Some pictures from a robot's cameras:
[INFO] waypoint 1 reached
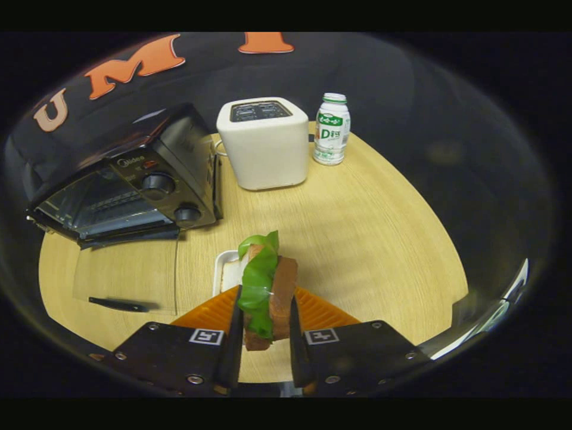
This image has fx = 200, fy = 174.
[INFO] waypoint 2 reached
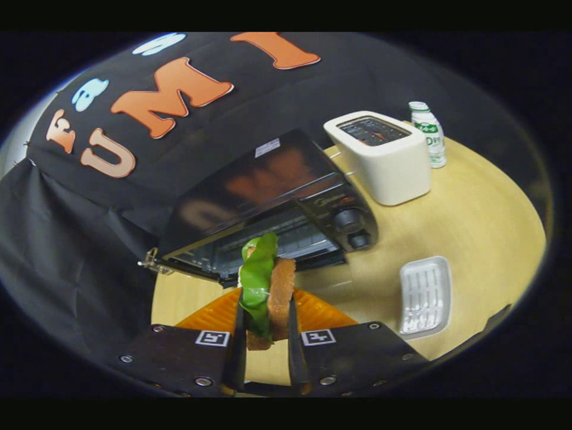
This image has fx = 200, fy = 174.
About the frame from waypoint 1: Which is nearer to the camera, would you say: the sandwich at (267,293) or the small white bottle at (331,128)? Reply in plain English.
It's the sandwich.

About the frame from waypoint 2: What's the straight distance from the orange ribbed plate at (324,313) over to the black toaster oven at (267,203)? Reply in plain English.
Looks like 5.8 inches.

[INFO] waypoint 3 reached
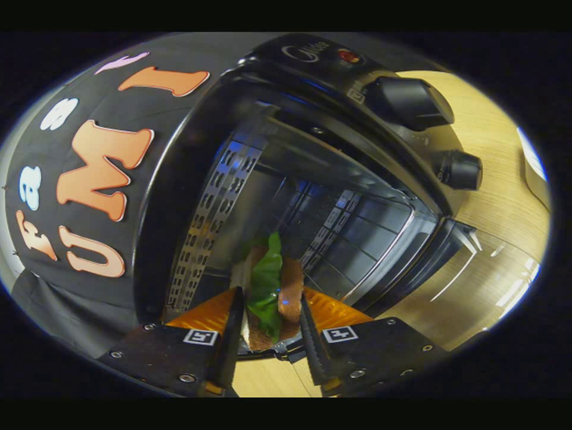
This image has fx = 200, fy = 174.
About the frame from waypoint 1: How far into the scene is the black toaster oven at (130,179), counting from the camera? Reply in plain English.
Its depth is about 6.0 inches.

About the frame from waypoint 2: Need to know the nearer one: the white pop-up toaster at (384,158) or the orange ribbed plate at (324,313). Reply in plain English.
Going with the orange ribbed plate.

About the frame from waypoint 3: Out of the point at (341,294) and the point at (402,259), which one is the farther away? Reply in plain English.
The point at (341,294) is the more distant one.

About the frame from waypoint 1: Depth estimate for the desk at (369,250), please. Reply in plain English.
Approximately 10.3 inches.

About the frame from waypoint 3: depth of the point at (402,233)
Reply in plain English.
It's 6.3 inches away.

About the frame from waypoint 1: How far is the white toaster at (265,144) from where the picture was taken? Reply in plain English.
Around 9.7 inches.

